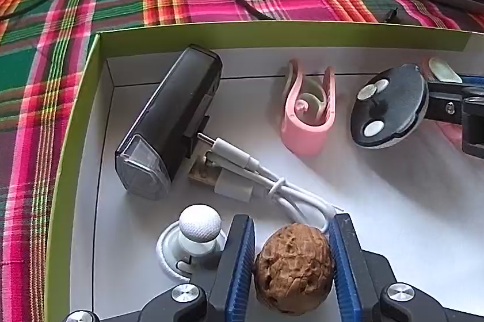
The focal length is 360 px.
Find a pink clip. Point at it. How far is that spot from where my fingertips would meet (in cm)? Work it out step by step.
Where the fingertips would meet: at (289, 227), depth ≈ 13.1 cm
Pink clip: at (307, 119), depth ≈ 15.4 cm
Ahead = object depth − fingertip depth = 15.4 − 13.1 = 2.3 cm
Right of the fingertips ≈ 0.8 cm
Down from the fingertips ≈ -4.2 cm
Total distance = √(ahead² + right² + down²) = √(2.3² + 0.8² + (-4.2)²) = 4.9 cm
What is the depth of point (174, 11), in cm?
21.2
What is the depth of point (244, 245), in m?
0.10
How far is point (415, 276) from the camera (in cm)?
12.7
